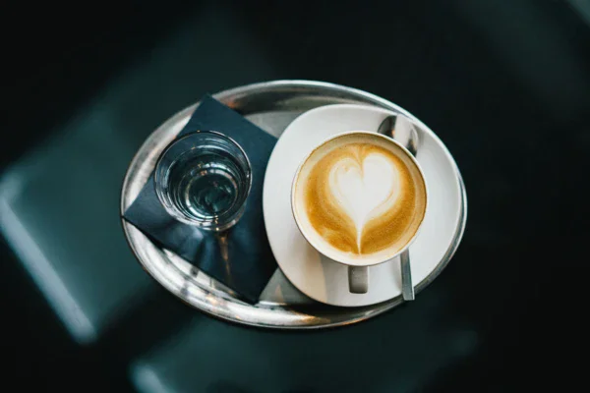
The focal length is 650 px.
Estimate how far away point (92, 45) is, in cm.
60.5
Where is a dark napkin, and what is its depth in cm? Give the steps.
Position in the image: (243, 239)
Opposite edges: (217, 101), (221, 282)
Apparent size = √((221 − 217)² + (282 − 101)²) = 181 px
True size ≈ 13.5 cm
Distance from the camera = focal length × true size / apparent size = 650 × 13.5 / 181 = 48.5 cm
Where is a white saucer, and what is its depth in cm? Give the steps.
Position in the image: (325, 269)
Opposite edges: (265, 189), (455, 230)
Apparent size = √((455 − 265)² + (230 − 189)²) = 194 px
True size ≈ 14.1 cm
Distance from the camera = focal length × true size / apparent size = 650 × 14.1 / 194 = 47.2 cm
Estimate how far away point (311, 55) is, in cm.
59.6
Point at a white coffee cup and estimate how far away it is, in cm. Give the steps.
Position in the image: (360, 199)
Opposite edges: (352, 292), (366, 133)
Apparent size = √((366 − 352)² + (292 − 133)²) = 160 px
True size ≈ 11.1 cm
Distance from the camera = focal length × true size / apparent size = 650 × 11.1 / 160 = 45.1 cm
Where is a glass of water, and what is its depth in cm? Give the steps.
Position in the image: (204, 180)
Opposite edges: (179, 138), (230, 226)
Apparent size = √((230 − 179)² + (226 − 138)²) = 102 px
True size ≈ 7.8 cm
Distance from the camera = focal length × true size / apparent size = 650 × 7.8 / 102 = 49.7 cm
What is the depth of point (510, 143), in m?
0.586
